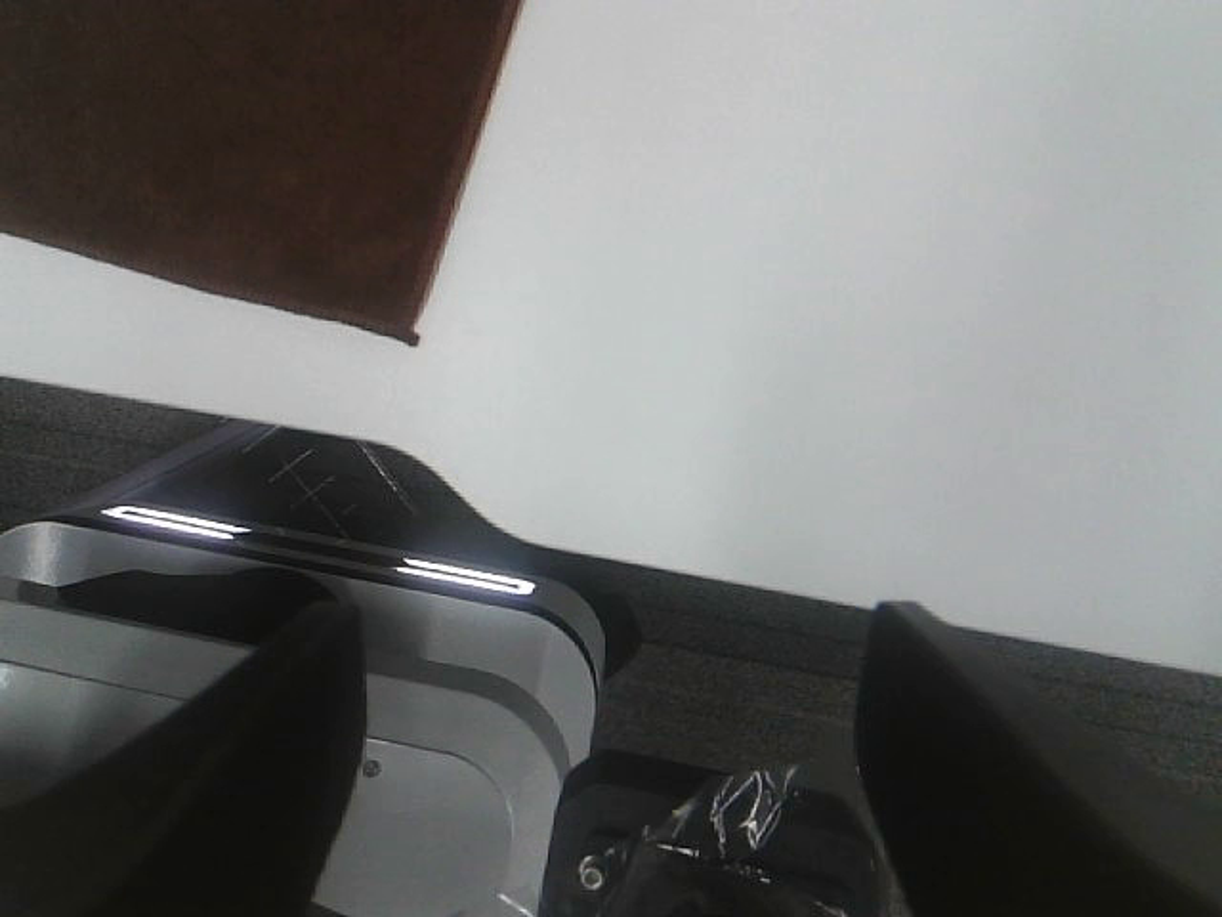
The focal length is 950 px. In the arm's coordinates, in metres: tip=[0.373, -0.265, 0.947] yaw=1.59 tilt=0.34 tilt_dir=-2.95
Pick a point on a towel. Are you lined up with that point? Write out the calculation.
Towel: at (249, 155)
Going straight down, the gripper lands at: (634, 504)
Gap right in the image ~ -0.133 m
Gap up in the image ~ 0.118 m
Image right, in the arm's axes = (cos(yaw), sin(yaw)) = (cos(1.59), sin(1.59)) = (-0.019, 1.000)
Image up, in the arm's axes = (-sin(yaw), cos(yaw)) = (-1.000, -0.019)
Move = gap right * image right + gap up * image up = -0.133 * (-0.019, 1.000) + 0.118 * (-1.000, -0.019) = (-0.115, -0.135) m
Target = tip + move = (0.373, -0.265) + (-0.115, -0.135) = (0.258, -0.400) m
Length of the move = sqrt((-0.115)**2 + (-0.135)**2) = 0.177 m
Lined up (within 0.02 m)? 0.177 >= 0.02, so no
